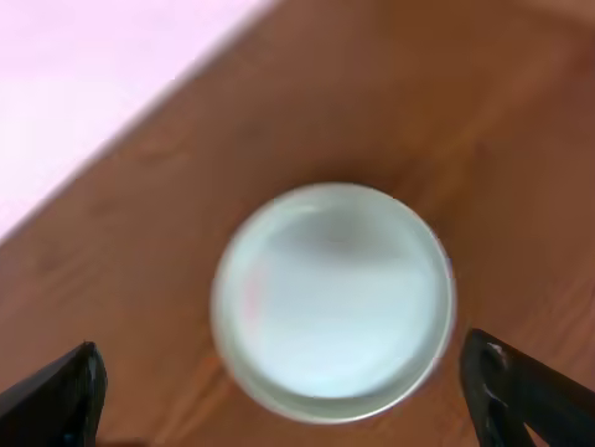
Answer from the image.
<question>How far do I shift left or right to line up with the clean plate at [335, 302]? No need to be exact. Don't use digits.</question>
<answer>right two inches</answer>
